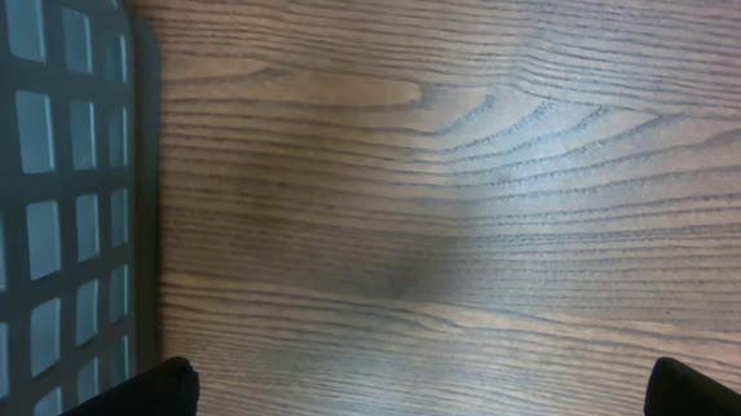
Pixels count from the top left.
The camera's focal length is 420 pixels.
to get to the dark grid, which way does the gripper go and how far on each axis
Report lengths in cm. -> left: 12.3, up: 5.8, forward: 7.6
